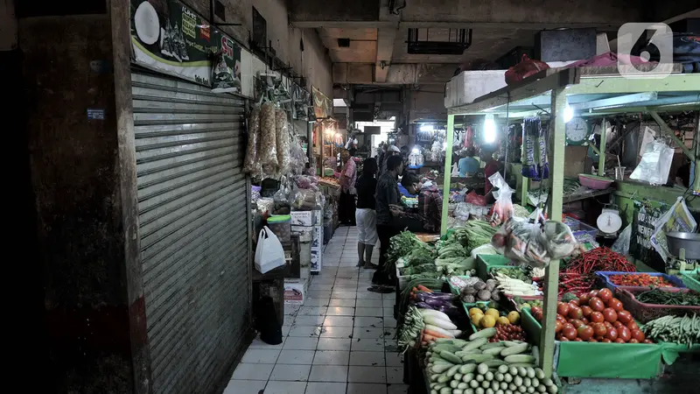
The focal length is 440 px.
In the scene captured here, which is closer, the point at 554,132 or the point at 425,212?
the point at 554,132

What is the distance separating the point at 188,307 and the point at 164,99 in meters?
1.71

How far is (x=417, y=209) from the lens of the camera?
9.25m

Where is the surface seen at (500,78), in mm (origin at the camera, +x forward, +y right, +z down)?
(5352, 1819, -1437)

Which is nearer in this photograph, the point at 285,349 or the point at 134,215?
the point at 134,215

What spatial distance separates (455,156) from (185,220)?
14.4 metres

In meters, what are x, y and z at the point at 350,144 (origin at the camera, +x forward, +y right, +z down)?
(19.16, 0.02, -2.30)

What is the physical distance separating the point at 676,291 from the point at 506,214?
1.87 meters

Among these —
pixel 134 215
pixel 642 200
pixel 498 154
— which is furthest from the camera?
pixel 498 154

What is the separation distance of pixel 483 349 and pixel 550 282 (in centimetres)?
82

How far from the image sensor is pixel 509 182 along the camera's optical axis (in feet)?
33.0

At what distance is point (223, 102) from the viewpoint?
4.55m

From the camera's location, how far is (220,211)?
180 inches

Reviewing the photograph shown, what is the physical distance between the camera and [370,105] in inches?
933

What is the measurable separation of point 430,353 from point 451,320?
0.84 meters

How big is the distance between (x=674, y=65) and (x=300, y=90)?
6.36 m

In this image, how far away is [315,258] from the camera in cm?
832

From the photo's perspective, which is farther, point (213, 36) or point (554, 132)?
point (213, 36)

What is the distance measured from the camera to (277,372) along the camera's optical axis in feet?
16.0

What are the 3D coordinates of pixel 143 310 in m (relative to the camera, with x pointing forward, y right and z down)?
(2.86, -1.34, 0.73)

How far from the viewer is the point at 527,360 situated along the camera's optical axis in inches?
124

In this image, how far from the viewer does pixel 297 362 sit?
511 cm

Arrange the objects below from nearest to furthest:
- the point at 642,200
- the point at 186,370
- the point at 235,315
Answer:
the point at 186,370 < the point at 235,315 < the point at 642,200
